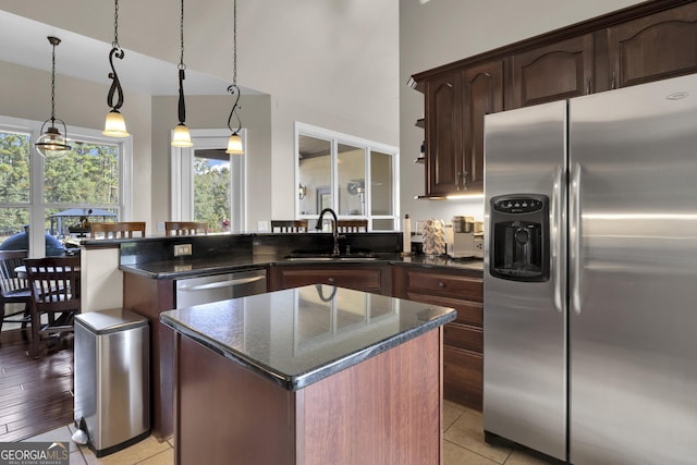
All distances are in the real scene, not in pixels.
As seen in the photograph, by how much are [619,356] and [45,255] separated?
17.7 feet

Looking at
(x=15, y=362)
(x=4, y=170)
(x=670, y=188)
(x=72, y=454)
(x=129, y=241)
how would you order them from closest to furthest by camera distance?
(x=670, y=188) → (x=72, y=454) → (x=129, y=241) → (x=15, y=362) → (x=4, y=170)

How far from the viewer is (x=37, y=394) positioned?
2.43 metres

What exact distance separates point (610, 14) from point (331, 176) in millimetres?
4116

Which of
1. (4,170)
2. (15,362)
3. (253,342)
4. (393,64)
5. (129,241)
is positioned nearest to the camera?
(253,342)

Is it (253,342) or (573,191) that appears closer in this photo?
(253,342)

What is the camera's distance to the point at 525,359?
182cm

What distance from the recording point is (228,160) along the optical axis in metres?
4.80

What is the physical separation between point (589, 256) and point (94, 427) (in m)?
2.64

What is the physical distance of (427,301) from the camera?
2363 millimetres

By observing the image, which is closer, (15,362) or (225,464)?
(225,464)

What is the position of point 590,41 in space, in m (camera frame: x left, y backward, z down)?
(-1.36, -1.98, -1.07)

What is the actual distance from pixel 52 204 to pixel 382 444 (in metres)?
4.96

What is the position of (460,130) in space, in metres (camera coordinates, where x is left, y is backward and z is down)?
(-0.79, -2.50, -0.73)

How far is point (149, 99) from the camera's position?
4.75 meters

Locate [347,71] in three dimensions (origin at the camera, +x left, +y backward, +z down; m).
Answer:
(0.01, -5.36, -2.45)

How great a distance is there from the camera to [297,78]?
4.80 meters

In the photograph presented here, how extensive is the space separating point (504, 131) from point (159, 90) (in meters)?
4.47

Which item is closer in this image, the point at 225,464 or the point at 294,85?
the point at 225,464

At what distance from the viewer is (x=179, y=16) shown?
3.63 metres

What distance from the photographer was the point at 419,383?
3.36ft

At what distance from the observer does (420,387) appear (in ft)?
3.37

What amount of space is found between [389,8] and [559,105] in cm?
454
